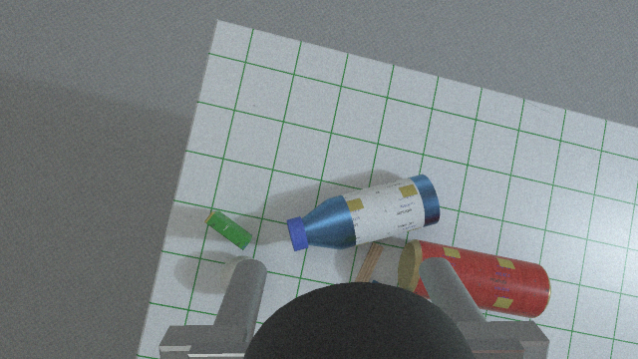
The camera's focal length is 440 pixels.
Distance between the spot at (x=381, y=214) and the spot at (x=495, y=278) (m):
0.121 m
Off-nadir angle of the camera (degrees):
8 deg
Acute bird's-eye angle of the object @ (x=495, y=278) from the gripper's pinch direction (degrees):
12 deg
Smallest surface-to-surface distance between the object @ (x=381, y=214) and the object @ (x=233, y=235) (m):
0.034 m
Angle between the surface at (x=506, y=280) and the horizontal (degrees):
14 deg
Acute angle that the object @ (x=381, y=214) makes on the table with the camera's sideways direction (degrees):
14 deg
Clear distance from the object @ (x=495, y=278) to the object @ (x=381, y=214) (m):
0.009 m
